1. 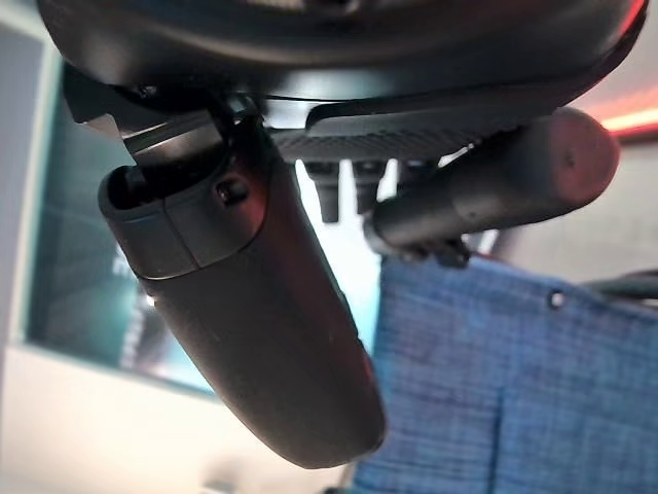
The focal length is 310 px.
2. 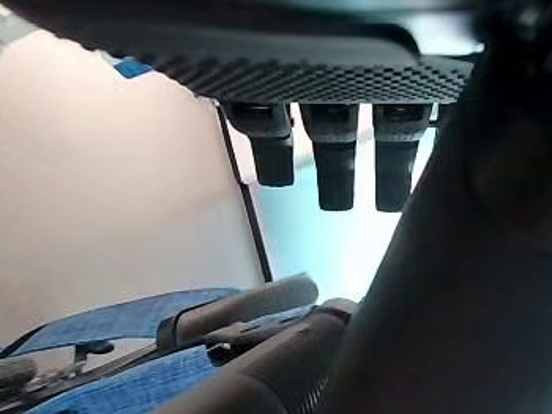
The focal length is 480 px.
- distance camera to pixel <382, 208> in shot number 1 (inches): 8.3
